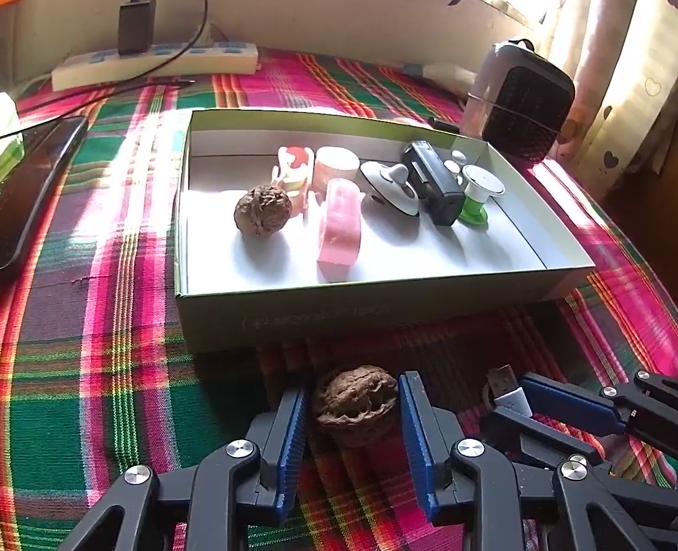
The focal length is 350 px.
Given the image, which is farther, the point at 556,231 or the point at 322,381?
the point at 556,231

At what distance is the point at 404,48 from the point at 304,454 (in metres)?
0.617

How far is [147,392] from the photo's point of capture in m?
0.110

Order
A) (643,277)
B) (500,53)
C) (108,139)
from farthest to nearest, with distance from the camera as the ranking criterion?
(643,277)
(500,53)
(108,139)

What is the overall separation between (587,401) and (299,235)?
163mm

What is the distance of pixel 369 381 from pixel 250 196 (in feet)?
0.332

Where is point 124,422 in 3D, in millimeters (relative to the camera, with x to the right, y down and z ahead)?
(-79, 52, 100)

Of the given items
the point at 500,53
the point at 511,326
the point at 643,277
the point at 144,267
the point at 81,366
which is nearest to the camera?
the point at 81,366

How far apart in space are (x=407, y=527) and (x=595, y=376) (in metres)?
0.161

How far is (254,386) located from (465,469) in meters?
0.084

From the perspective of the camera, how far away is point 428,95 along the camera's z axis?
18.40 inches

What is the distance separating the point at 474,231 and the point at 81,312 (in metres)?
0.241

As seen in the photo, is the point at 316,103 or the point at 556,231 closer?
the point at 556,231

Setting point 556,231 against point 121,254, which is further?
point 556,231

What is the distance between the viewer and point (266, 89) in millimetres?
321

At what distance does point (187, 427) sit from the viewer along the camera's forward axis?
107 millimetres

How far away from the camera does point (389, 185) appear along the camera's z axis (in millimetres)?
199

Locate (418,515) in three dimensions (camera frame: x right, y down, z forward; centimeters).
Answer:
(2.9, 8.8, 10.3)

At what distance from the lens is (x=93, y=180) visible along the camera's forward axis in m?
0.174

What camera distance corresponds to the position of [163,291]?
0.140 m

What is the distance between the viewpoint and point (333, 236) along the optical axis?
15.8cm

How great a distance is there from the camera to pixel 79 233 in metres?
0.148

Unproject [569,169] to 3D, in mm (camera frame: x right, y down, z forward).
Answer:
(369, -178, 453)
